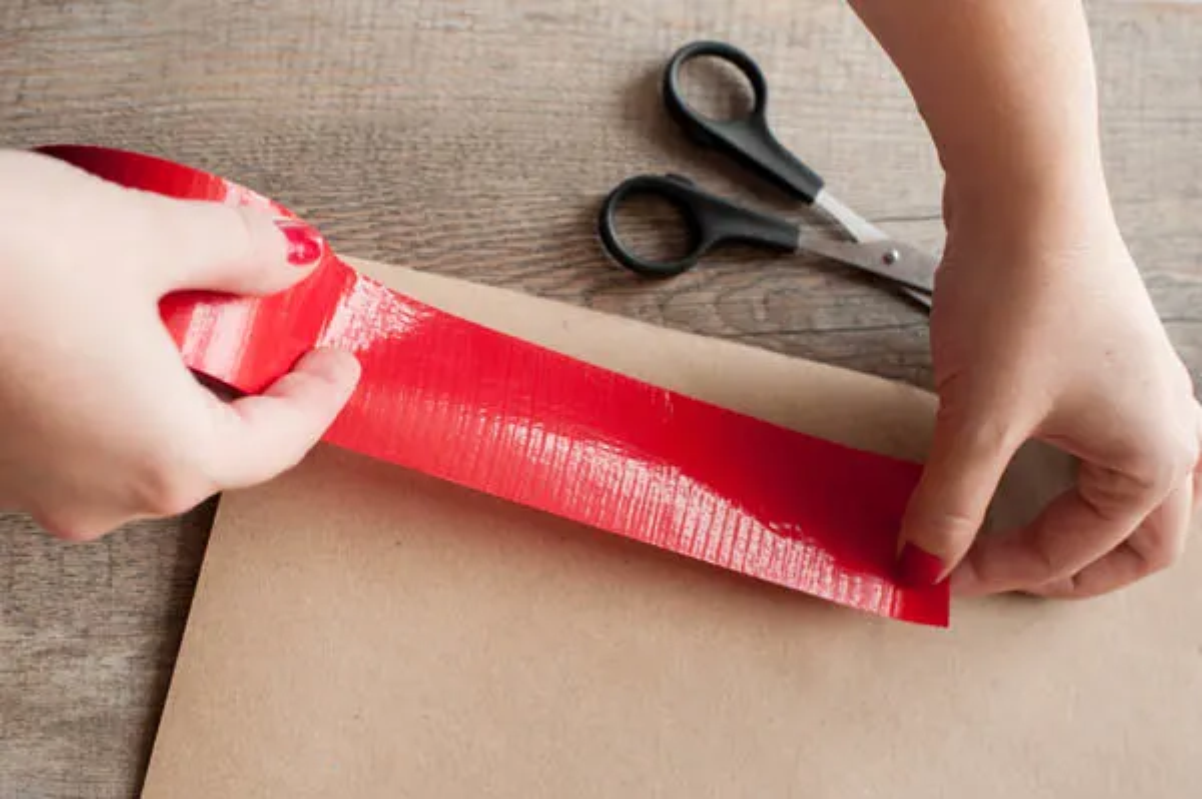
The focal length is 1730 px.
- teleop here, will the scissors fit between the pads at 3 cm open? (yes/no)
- No
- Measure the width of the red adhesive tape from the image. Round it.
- 4 cm
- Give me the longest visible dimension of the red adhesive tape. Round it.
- 29 cm
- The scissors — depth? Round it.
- 53 cm
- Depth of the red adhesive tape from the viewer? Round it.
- 50 cm
